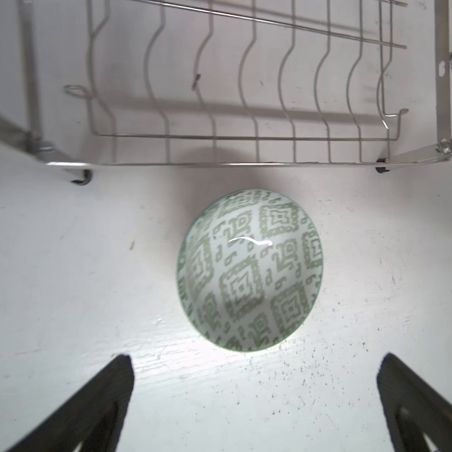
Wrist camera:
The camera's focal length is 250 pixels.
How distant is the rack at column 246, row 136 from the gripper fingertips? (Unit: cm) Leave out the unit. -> 19.8
